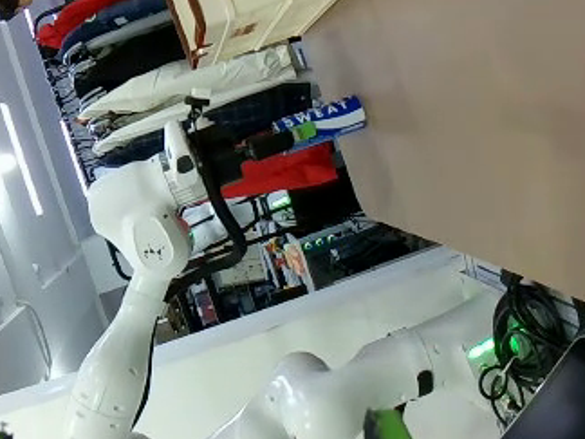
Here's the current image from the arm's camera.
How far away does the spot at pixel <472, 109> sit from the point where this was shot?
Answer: 60.3 cm
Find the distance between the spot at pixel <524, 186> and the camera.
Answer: 55.6 cm
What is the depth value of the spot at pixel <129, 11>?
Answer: 204.2 cm
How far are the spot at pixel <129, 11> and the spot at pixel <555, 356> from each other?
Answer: 174.0 cm
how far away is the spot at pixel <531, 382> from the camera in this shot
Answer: 89.7 cm
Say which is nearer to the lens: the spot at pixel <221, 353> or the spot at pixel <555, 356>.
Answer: The spot at pixel <555, 356>
